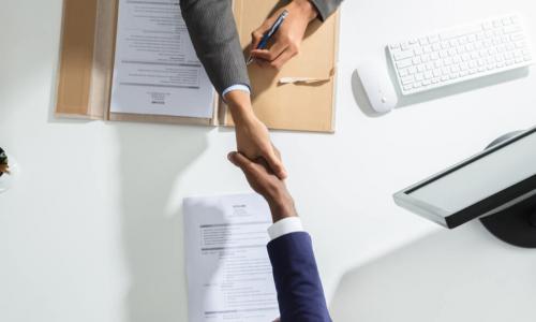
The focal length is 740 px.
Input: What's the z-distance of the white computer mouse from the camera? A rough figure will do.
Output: 1.5 metres
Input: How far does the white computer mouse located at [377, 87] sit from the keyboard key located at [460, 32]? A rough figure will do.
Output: 0.2 metres
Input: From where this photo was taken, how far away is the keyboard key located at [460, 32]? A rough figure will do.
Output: 1.5 metres
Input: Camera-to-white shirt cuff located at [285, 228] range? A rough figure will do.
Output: 1.4 metres
